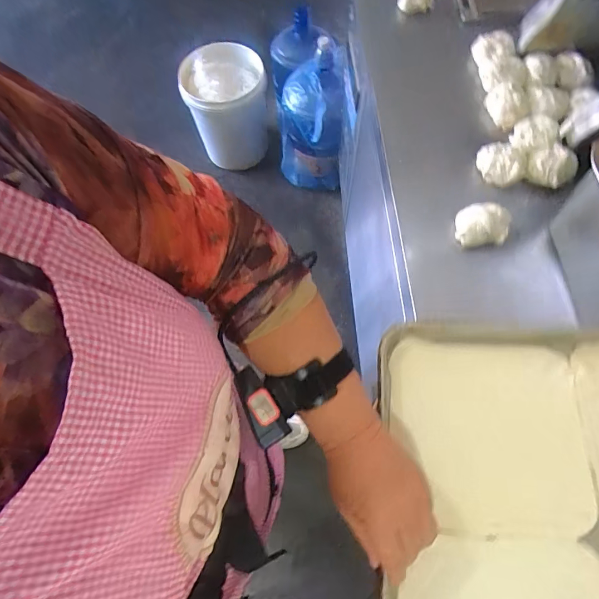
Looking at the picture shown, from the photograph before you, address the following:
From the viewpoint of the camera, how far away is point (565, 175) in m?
0.649

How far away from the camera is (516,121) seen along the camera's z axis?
70.1 cm

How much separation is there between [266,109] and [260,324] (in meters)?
1.394

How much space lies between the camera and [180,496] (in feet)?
0.767

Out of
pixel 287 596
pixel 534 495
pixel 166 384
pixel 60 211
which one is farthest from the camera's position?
pixel 287 596

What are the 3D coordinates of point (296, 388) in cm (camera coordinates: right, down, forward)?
(-0.2, 7.8, 34.8)

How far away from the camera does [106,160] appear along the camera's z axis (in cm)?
23.4

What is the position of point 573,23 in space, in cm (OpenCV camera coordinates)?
(48.4, -48.7, 70.2)

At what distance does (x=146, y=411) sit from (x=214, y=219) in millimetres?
151

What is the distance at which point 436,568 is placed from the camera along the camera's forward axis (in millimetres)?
363

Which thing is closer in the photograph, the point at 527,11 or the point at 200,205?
the point at 200,205

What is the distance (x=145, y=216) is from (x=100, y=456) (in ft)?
0.466

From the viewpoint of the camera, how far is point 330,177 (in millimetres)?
1510

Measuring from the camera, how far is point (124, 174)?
24.2 cm

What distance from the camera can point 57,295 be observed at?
0.185 metres

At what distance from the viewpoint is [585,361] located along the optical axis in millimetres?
416

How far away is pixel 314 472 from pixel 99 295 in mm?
1116

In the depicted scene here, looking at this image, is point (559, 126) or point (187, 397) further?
point (559, 126)

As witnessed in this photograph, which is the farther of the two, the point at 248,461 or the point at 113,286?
the point at 248,461

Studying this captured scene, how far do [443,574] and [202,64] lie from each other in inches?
60.83

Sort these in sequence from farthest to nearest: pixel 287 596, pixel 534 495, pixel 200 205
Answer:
pixel 287 596 → pixel 534 495 → pixel 200 205

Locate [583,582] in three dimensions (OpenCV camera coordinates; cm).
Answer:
(25.3, 25.2, 35.4)

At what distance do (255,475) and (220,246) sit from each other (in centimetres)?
22.3
